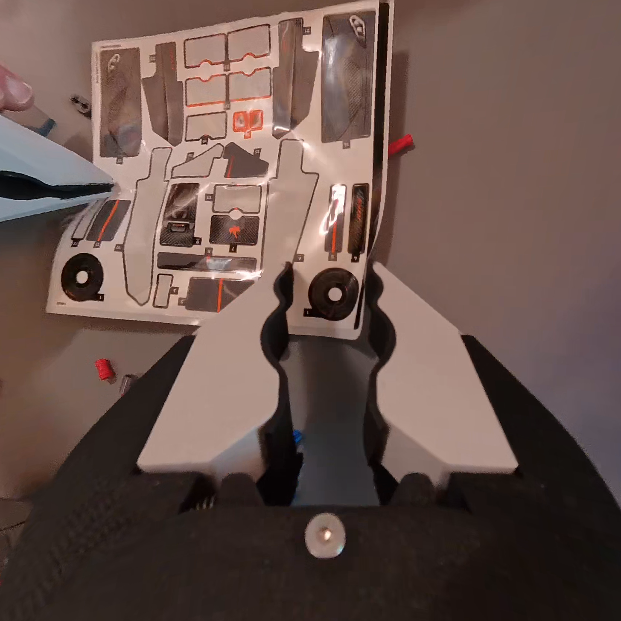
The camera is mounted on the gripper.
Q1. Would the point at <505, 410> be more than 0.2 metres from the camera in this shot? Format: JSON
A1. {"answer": false}

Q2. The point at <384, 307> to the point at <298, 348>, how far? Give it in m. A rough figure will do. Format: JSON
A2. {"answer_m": 0.07}

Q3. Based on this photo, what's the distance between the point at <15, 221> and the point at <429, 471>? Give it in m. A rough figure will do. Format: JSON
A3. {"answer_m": 0.25}

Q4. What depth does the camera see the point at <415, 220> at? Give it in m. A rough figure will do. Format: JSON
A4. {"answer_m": 0.15}

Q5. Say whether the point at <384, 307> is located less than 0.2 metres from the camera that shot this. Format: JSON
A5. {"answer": true}

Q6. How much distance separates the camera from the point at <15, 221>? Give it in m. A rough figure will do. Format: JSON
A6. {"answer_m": 0.20}

